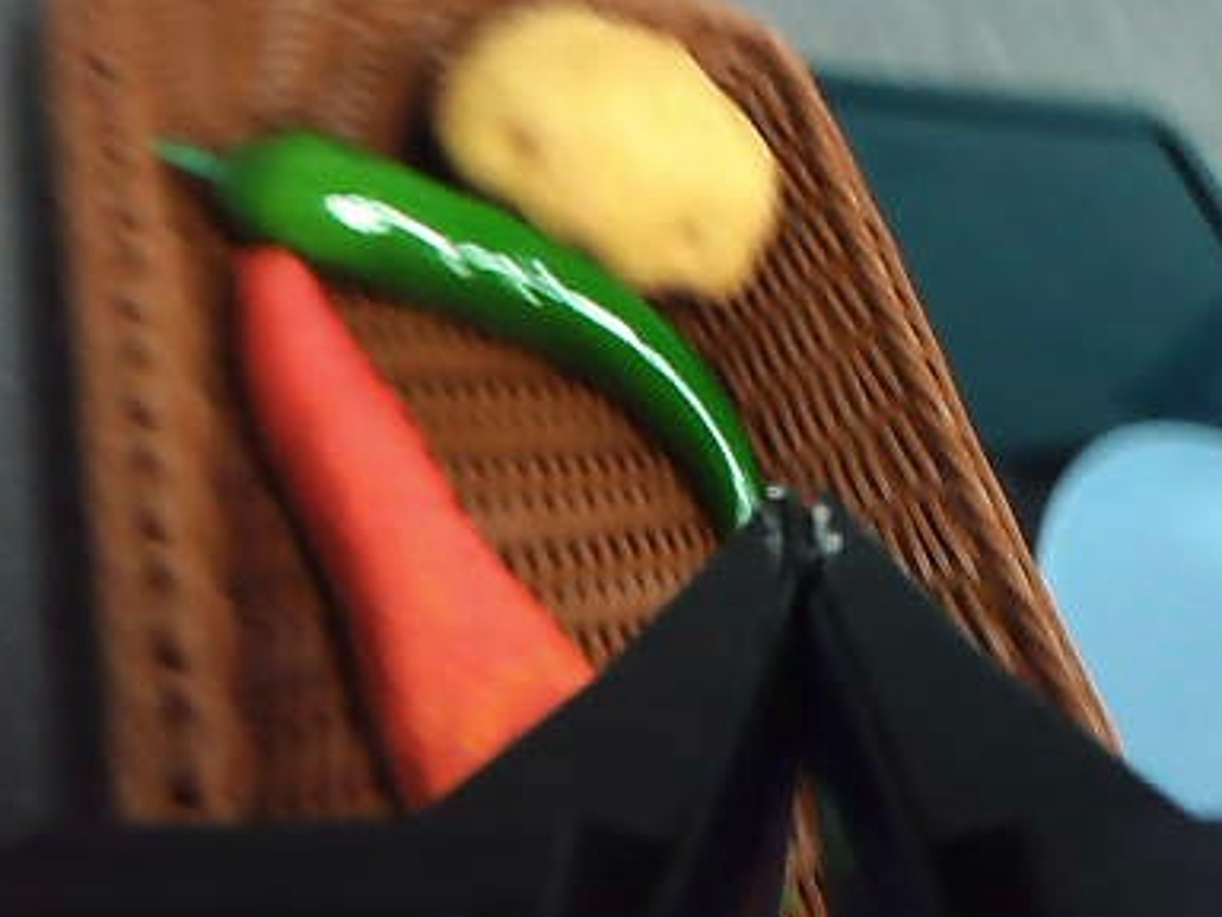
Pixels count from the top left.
From this photo, how wide is the yellow-brown potato? Measure in cm. Tell me briefly.
I'd say 5.9 centimeters.

depth from camera for the green vegetable
Measure in cm. Tell me briefly.
Maybe 33.8 centimeters.

Which one is closer up, the carrot or the brown wicker basket? Tell me briefly.
The brown wicker basket is nearer.

From this vantage point, how far off is the yellow-brown potato? Measure in cm. Tell me briefly.
It's roughly 34.1 centimeters from the lens.

Longest visible extent of the yellow-brown potato? Measure in cm. Tell me briefly.
around 9.3 centimeters

From the green vegetable seen at (507, 284), how far is the brown wicker basket seen at (112, 444)? Measure in cm. Tell me briefly.
About 11.1 centimeters.

